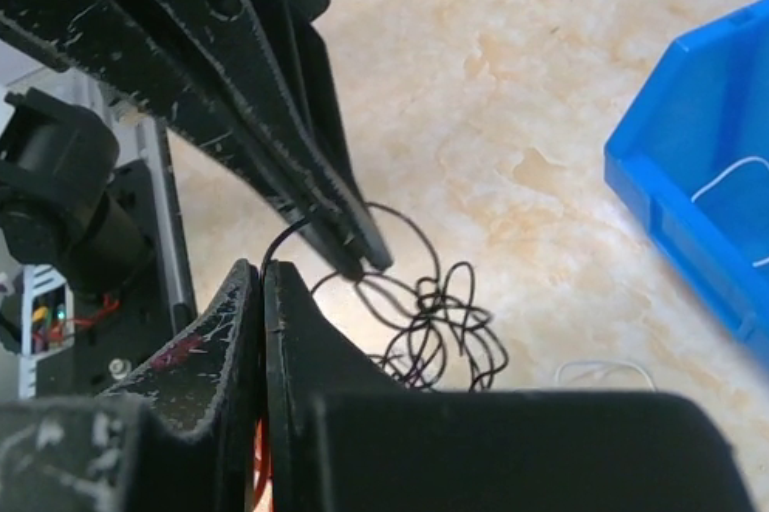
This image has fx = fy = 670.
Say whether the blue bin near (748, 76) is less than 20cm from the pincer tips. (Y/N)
N.

